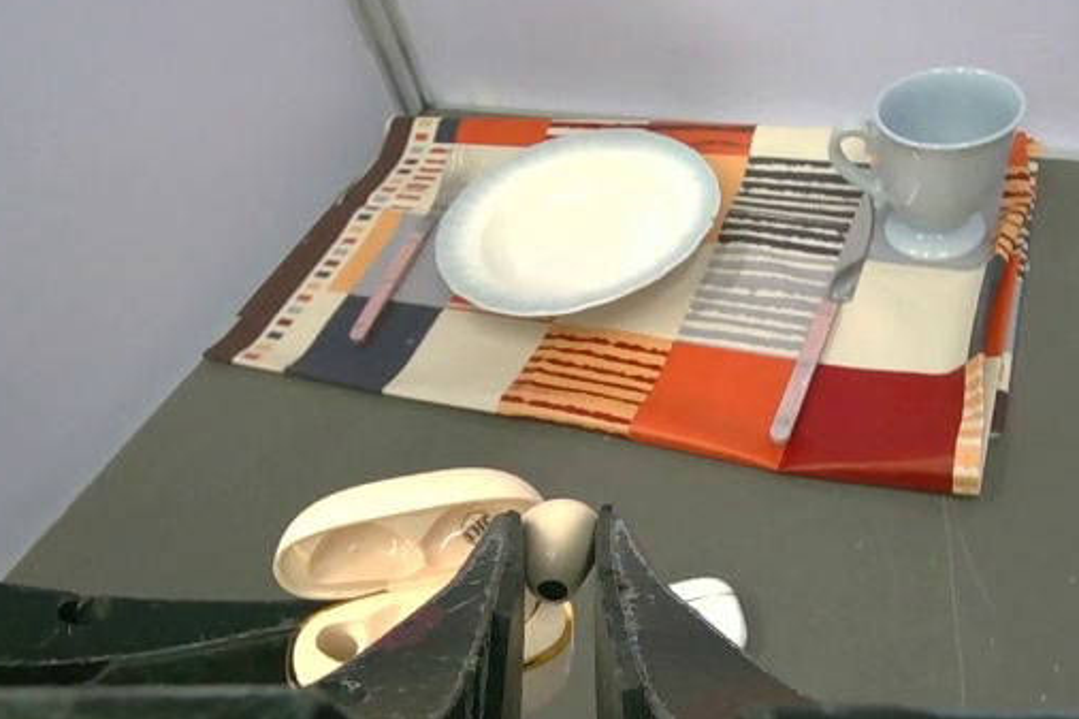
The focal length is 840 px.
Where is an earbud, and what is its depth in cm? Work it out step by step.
Pixel: (559, 528)
Endpoints: (559, 500), (559, 602)
Size in pixels = 602 - 500 = 102 px
Physical size: about 1.8 cm
Distance from the camera = focal length * physical size / size in pixels = 840 * 1.8 / 102 = 14.8 cm
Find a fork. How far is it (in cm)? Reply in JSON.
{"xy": [412, 250], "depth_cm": 67.5}
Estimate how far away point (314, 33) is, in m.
0.741
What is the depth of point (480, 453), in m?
0.532
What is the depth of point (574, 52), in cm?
74.9
